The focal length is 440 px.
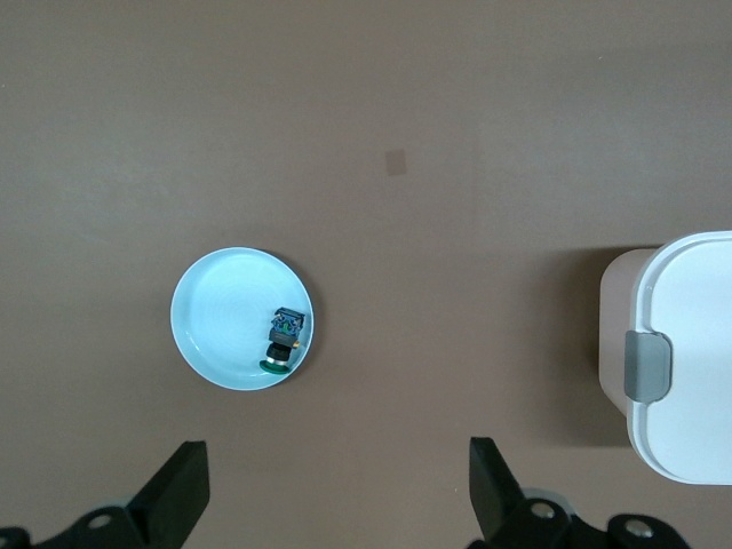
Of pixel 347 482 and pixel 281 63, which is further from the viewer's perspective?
pixel 347 482

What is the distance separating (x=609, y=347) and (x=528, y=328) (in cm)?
9.2

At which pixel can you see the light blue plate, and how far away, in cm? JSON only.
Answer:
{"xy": [217, 319], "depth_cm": 57.5}

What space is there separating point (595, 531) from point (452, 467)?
515mm

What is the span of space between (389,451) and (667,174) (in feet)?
1.584

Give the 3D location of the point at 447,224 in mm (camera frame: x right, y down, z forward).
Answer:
(96, -67, 543)

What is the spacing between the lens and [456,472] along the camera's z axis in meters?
0.581

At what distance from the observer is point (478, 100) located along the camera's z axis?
52.3 cm

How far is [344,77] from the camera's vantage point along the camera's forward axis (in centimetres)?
53.0

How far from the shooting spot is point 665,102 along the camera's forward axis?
50.9cm

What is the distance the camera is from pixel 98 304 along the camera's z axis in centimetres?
58.7

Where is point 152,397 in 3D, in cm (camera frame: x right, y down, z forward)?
(-29.5, 16.0, 59.8)

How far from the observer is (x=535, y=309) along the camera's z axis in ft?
1.799

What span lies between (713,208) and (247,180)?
56.1cm

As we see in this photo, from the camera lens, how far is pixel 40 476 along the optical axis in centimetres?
62.3

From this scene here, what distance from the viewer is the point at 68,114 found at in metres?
0.558

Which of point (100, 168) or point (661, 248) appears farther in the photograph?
point (100, 168)

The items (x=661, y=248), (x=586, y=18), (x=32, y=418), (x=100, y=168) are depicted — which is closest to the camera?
(x=661, y=248)
